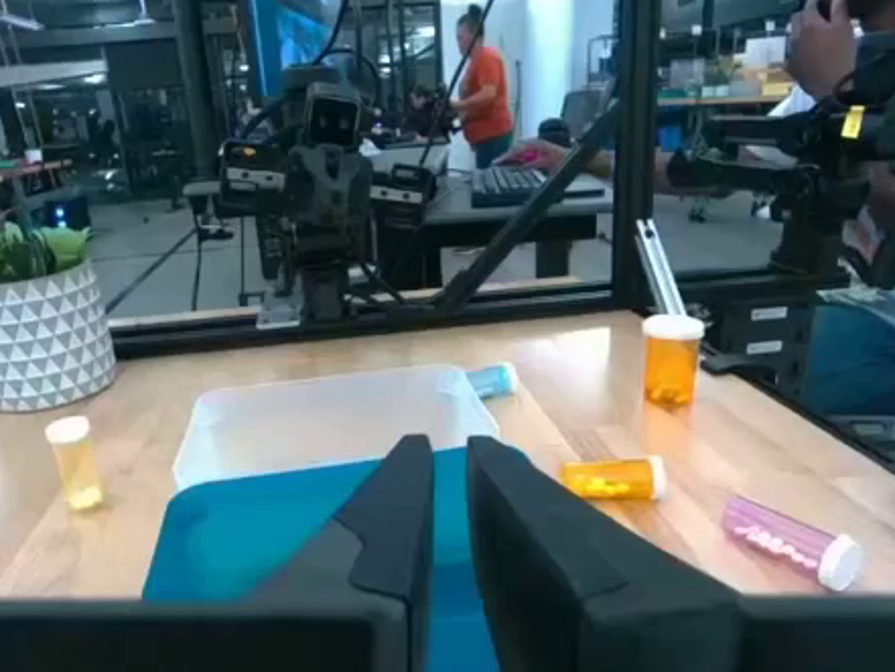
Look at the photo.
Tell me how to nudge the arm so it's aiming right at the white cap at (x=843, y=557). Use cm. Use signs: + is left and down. -21.1, 14.8
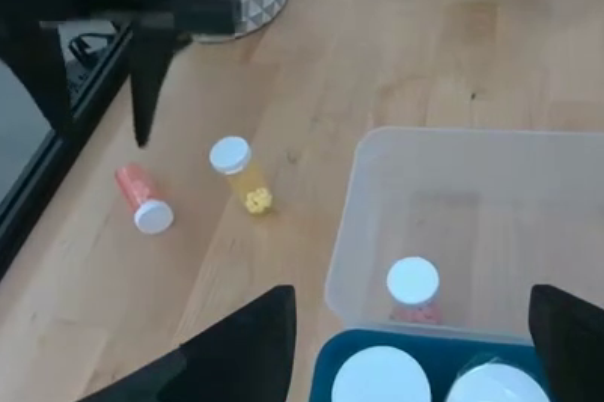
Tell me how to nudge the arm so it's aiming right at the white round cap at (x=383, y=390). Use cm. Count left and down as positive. 0.5, 8.8
